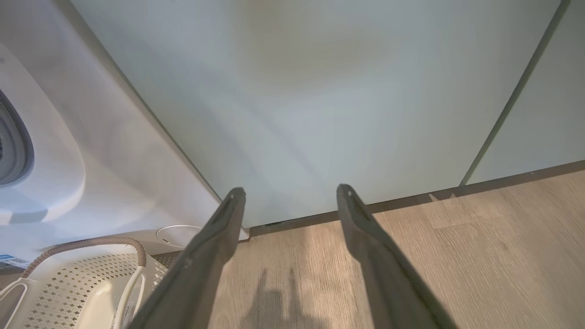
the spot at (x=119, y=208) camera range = 35.1 cm
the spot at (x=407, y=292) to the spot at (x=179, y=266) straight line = 6.6 cm
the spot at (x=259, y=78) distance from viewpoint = 21.7 cm
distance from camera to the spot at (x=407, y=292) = 6.1 cm
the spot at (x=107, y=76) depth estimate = 19.9 cm
